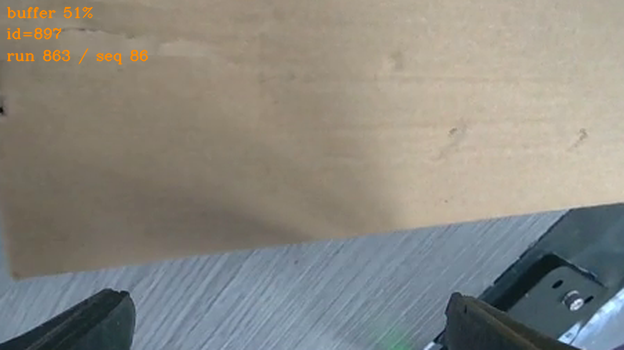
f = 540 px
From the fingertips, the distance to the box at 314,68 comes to 6.6 centimeters.
